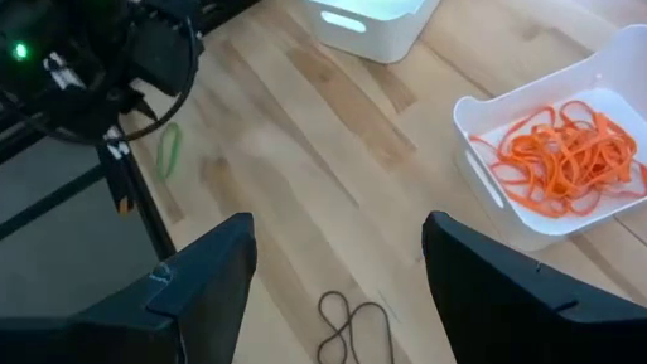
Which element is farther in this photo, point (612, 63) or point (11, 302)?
point (11, 302)

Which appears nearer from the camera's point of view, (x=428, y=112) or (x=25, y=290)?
(x=428, y=112)

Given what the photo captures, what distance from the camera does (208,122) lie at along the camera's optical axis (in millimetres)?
505

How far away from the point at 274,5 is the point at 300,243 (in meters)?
0.355

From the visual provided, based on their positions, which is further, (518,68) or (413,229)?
(518,68)

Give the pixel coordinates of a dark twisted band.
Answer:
(356, 333)

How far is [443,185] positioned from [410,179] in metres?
0.033

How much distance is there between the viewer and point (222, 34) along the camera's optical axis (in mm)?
568

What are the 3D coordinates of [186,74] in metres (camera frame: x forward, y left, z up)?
(0.370, 0.127, 0.099)

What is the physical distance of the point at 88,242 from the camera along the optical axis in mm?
1445

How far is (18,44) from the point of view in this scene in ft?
0.918

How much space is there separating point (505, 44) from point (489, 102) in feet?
0.434

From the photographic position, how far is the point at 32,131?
1.769 feet

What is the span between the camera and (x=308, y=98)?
0.493m

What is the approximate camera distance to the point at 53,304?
1.359 meters

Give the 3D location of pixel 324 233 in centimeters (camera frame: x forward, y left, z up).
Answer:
(41.8, -0.1, -5.2)

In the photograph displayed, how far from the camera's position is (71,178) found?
61.38 inches

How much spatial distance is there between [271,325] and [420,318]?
0.136 meters
